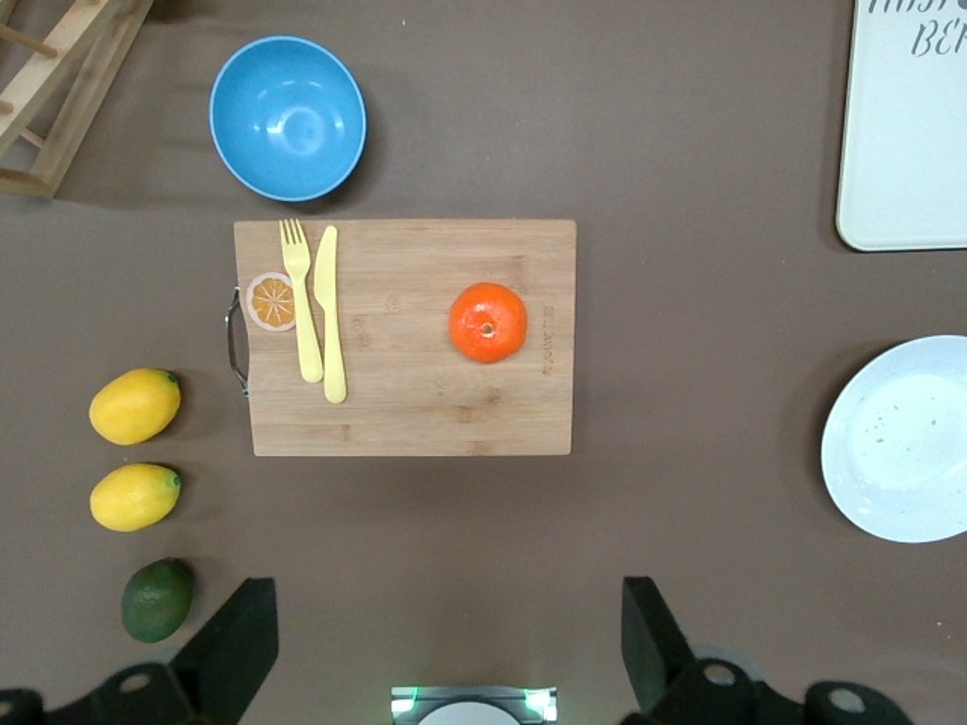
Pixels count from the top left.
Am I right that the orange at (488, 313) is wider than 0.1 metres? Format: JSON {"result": false}
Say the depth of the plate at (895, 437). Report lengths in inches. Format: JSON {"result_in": 24.6}
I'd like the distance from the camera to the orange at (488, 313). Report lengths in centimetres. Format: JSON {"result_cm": 52.3}
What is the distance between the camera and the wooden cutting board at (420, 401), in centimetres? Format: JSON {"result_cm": 59.7}
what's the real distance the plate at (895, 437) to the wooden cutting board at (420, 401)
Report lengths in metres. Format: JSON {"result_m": 0.508}
